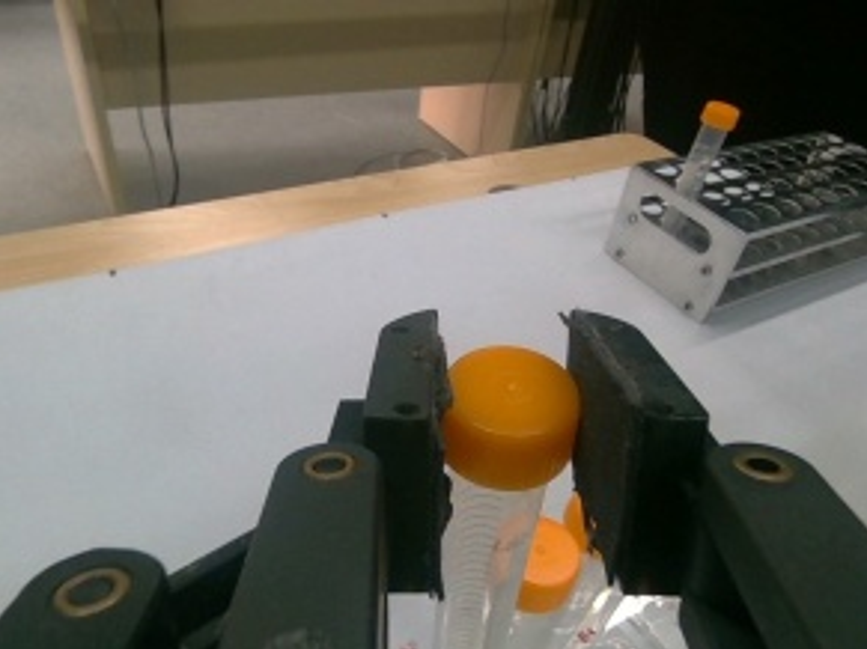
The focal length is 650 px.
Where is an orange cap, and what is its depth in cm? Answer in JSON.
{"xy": [549, 579], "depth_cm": 14.8}
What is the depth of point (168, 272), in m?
0.419
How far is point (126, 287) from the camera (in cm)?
40.3
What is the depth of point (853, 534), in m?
0.061
